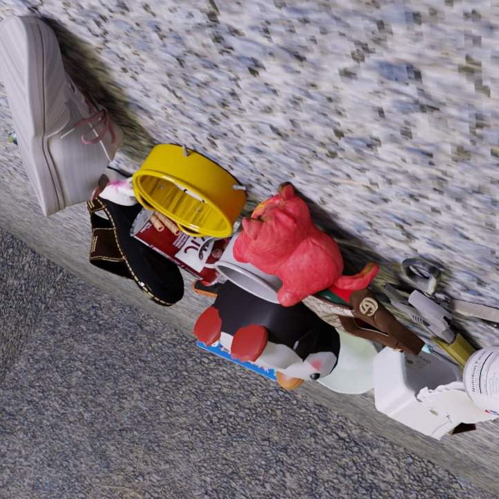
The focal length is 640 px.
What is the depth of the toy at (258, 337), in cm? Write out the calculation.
Endpoints: (201, 313), (338, 361)
Physical size ~ 18.2 cm
Size in the image = sqrt((338 - 201)**2 + (361 - 313)**2) = 145 px
Distance = focal length * physical size / size in the image = 640 * 18.2 / 145 = 80.3 cm
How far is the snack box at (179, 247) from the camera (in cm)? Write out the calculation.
Endpoints: (131, 227), (218, 259)
Physical size ~ 11.9 cm
Size in the image = sqrt((218 - 131)**2 + (259 - 227)**2) = 93 px
Distance = focal length * physical size / size in the image = 640 * 11.9 / 93 = 81.9 cm
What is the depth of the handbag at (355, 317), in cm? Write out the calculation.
Endpoints: (302, 300), (422, 348)
Physical size ~ 13.6 cm
Size in the image = sqrt((422 - 302)**2 + (348 - 300)**2) = 129 px
Distance = focal length * physical size / size in the image = 640 * 13.6 / 129 = 67.5 cm
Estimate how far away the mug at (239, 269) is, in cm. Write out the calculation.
Endpoints: (228, 242), (278, 303)
Physical size ~ 8.7 cm
Size in the image = sqrt((278 - 228)**2 + (303 - 242)**2) = 79 px
Distance = focal length * physical size / size in the image = 640 * 8.7 / 79 = 70.5 cm
